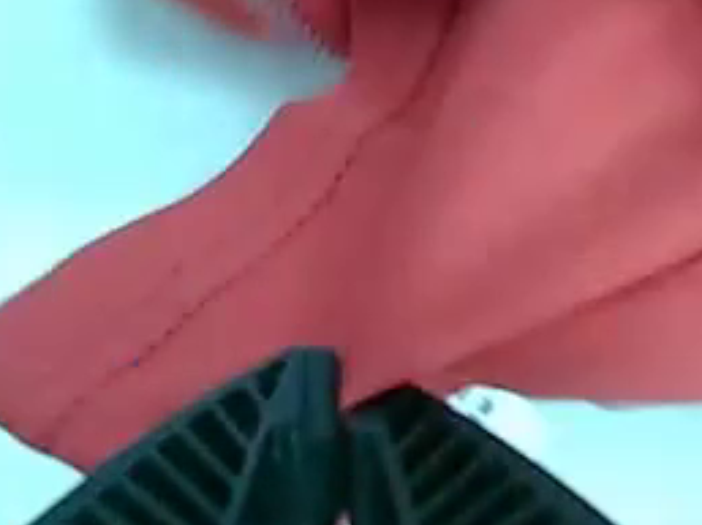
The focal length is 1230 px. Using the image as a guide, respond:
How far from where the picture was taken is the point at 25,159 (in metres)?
0.219

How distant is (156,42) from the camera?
0.693 feet

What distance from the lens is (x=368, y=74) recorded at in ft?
0.642

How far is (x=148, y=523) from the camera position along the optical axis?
0.105 m

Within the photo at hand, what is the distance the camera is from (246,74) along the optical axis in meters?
0.212

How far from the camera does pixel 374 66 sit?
195 millimetres

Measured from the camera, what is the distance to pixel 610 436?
0.227 metres

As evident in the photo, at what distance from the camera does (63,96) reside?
0.215 metres

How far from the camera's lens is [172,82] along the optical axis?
21.3 cm
